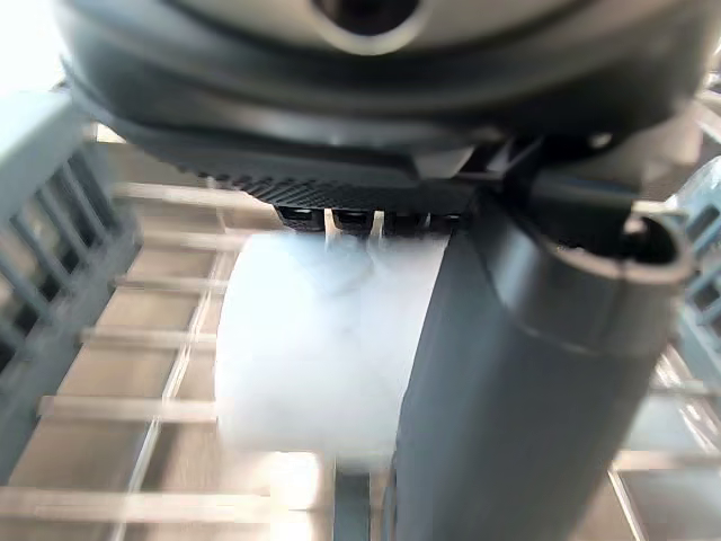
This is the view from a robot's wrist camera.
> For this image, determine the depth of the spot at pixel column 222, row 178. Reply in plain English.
It's roughly 6.3 cm from the lens.
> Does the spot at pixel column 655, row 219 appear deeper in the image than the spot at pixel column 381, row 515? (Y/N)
N
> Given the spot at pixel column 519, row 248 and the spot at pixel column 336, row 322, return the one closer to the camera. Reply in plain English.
That would be the spot at pixel column 519, row 248.
